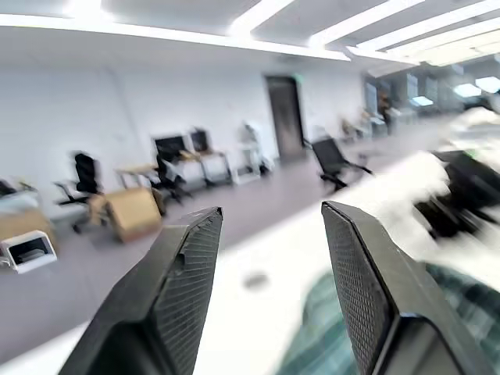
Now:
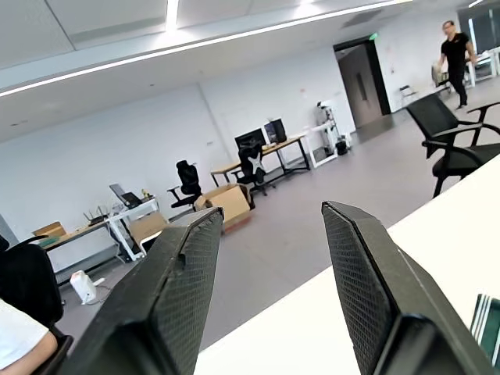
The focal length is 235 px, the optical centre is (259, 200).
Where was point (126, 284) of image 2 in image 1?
on the gripper
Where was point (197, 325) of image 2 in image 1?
on the gripper
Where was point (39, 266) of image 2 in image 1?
out of view
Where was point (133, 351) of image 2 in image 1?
on the gripper
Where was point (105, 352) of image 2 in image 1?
on the gripper
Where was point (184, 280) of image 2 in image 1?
on the gripper
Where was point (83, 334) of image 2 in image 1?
on the gripper
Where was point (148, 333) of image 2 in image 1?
on the gripper
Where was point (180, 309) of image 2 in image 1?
on the gripper
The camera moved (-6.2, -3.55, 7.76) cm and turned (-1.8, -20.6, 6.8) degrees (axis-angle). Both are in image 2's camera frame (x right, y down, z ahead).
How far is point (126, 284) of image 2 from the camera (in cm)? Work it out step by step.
Match in image 1: it moves with the camera, so can't triangulate
Depth by eye ≈ 5.8 cm
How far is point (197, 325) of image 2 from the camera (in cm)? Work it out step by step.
Match in image 1: it moves with the camera, so can't triangulate
Depth by eye ≈ 7.3 cm
